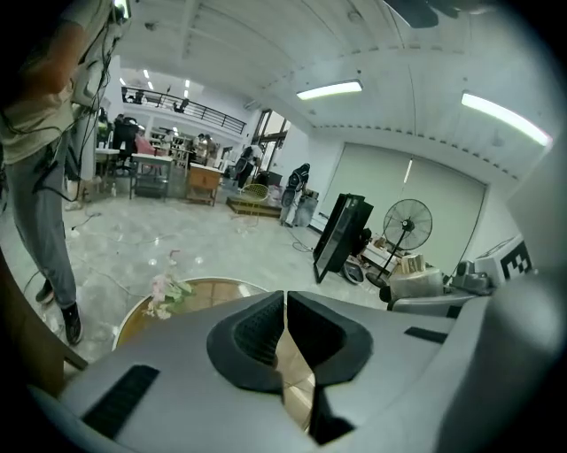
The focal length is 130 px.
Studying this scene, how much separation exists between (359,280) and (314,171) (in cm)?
299.8

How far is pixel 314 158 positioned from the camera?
3.565 m

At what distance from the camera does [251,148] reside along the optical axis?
325.7cm

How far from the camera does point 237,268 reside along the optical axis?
3.978ft

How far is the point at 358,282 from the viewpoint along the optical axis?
1.627 m

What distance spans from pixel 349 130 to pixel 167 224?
13.744 feet

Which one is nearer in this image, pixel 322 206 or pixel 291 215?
pixel 291 215

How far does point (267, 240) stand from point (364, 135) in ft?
10.679

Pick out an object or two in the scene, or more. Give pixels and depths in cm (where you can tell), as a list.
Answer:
- black panel [342, 234]: 128.1 cm
- fan [406, 223]: 161.4 cm
- round table [145, 314]

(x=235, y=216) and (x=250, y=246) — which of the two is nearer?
(x=250, y=246)

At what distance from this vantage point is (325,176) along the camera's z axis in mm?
3362

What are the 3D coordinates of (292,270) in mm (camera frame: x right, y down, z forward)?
(95, 520, 1495)

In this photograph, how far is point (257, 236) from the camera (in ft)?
6.579

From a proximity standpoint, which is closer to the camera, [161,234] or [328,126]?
[161,234]

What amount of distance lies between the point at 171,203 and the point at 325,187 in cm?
347.5

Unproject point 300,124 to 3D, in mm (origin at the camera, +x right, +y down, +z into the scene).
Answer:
(456, -2855, 3229)

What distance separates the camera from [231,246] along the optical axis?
5.001ft

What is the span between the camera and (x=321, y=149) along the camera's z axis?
3433mm
